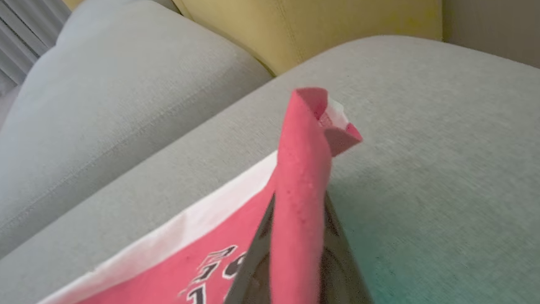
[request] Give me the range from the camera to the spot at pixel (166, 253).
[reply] Looks like 179 mm.
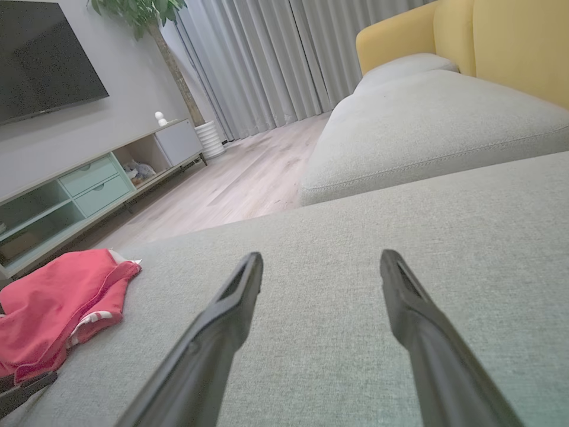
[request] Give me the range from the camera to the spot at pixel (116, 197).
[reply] Looks like 2242 mm.
